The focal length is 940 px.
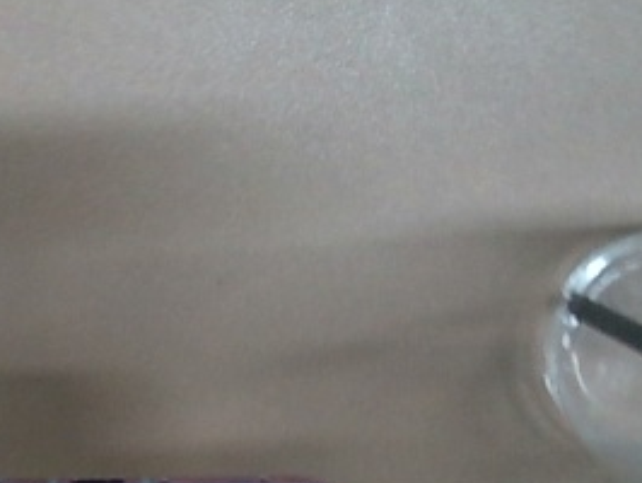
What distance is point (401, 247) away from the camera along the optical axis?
0.233 meters

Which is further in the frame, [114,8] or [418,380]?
[418,380]

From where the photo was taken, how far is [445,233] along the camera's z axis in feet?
0.768

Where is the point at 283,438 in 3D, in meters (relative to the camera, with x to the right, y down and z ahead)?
(-0.010, 0.050, 0.235)

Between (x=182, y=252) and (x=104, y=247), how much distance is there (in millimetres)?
19

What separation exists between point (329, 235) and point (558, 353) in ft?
0.216

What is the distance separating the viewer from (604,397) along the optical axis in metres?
0.248

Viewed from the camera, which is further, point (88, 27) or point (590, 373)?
point (590, 373)

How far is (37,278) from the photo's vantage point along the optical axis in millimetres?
218

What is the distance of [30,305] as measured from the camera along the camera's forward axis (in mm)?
219

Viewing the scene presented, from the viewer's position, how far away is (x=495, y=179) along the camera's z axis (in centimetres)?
23.4

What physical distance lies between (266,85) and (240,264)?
0.043 metres

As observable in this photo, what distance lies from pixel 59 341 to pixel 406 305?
0.281 ft

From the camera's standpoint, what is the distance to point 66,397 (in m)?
0.224

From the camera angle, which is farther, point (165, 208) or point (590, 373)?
point (590, 373)

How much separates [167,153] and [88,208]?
0.023 meters

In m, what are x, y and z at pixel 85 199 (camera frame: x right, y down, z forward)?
(-0.056, -0.010, 0.217)

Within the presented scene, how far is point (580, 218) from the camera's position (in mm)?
239

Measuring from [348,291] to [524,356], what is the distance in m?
0.048

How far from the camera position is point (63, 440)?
0.226 m

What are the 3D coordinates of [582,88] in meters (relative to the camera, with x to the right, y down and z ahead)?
(0.061, -0.036, 0.234)
